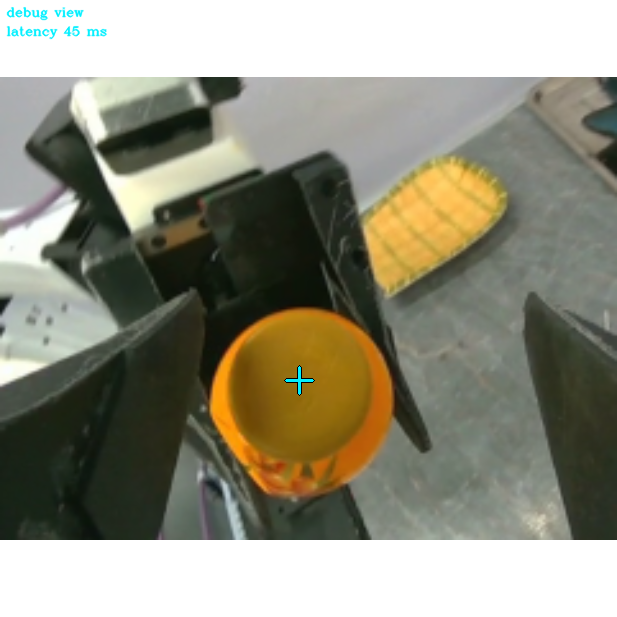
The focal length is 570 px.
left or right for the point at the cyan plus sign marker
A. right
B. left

B

